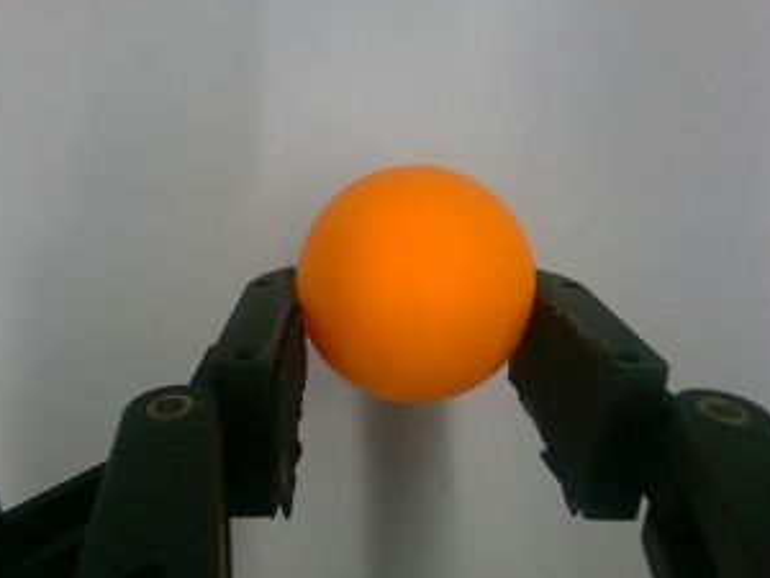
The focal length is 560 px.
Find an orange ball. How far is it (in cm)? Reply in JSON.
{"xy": [417, 271], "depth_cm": 7.5}
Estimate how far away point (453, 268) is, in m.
0.07
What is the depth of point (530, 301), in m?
0.08
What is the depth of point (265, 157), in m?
0.15
